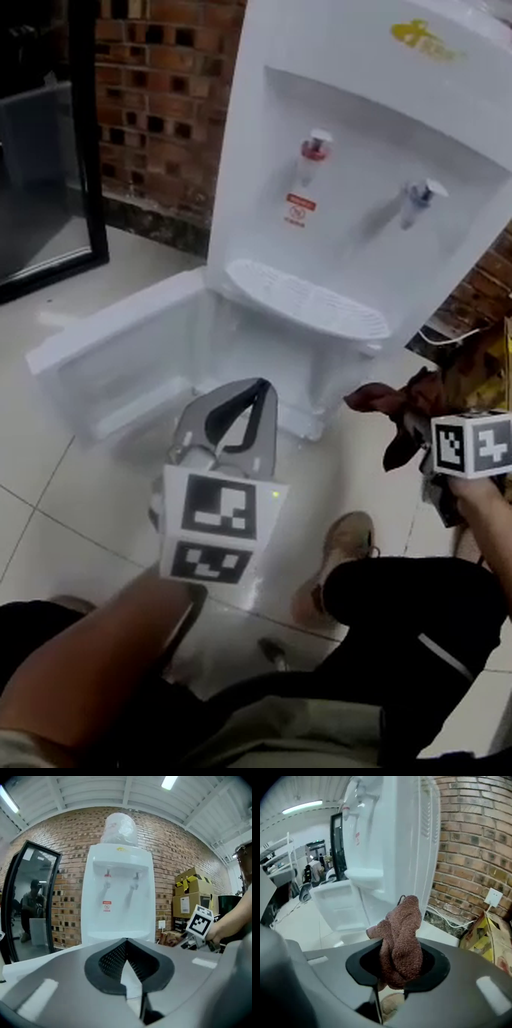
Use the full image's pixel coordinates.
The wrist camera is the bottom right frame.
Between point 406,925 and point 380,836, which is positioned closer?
point 406,925

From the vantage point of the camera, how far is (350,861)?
0.280 metres

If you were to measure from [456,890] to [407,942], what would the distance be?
468mm

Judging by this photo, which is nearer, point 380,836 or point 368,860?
point 380,836

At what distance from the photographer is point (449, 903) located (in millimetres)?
374

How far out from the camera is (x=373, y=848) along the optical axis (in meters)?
0.168

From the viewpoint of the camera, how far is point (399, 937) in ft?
0.258

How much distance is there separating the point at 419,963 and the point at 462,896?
478 millimetres

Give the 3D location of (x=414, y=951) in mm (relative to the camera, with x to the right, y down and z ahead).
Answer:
(29, 55, 67)

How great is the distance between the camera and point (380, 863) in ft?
0.546

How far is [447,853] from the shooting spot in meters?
0.276

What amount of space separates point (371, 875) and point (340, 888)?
307mm

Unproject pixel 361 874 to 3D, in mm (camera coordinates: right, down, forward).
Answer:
(-61, -68, 176)

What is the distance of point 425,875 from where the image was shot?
212 mm

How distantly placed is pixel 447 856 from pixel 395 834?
40.7 centimetres

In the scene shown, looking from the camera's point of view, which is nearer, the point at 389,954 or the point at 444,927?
the point at 389,954

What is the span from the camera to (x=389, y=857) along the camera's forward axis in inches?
4.25
